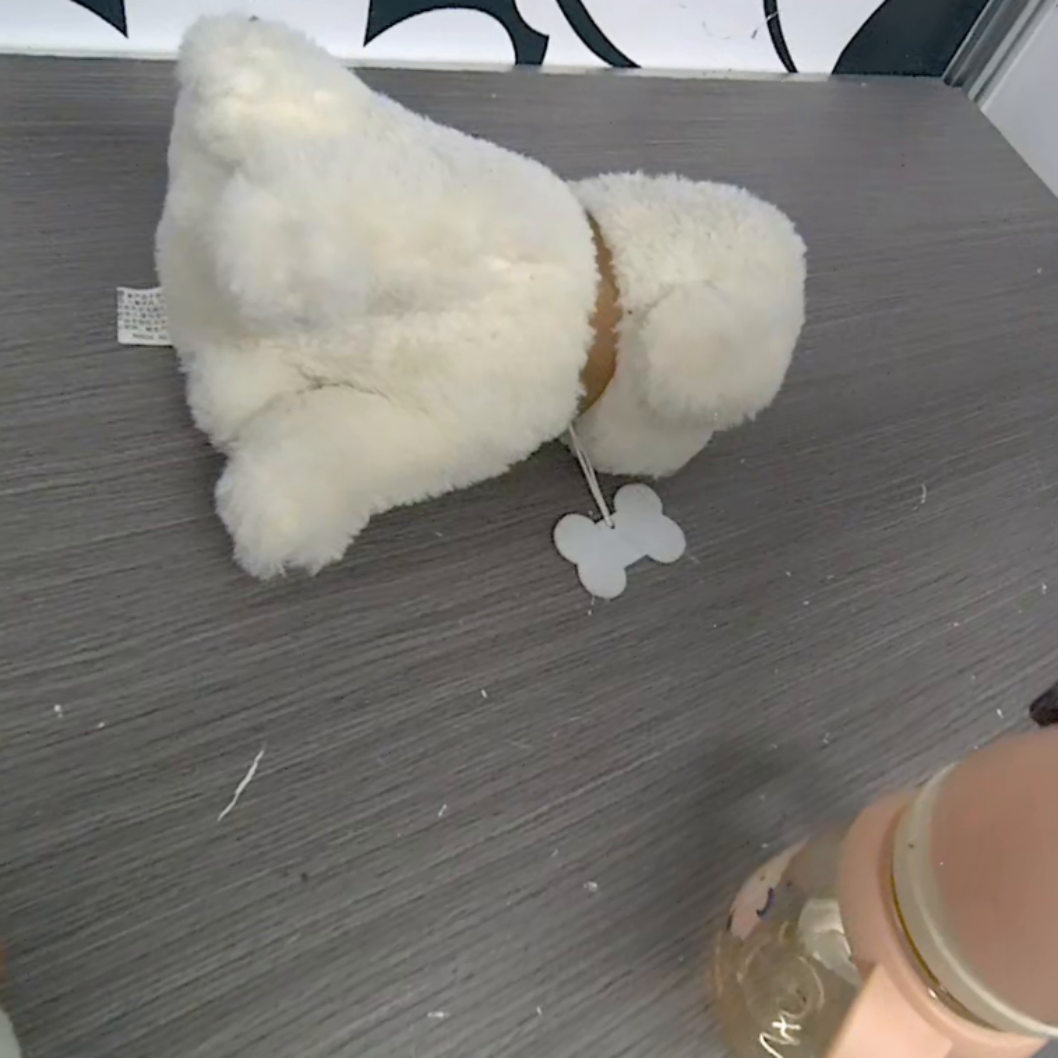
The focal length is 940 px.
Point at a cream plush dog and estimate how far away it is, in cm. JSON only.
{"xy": [423, 300], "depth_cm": 28.4}
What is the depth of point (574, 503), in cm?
38.2
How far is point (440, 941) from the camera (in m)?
0.277
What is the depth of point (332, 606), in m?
0.322
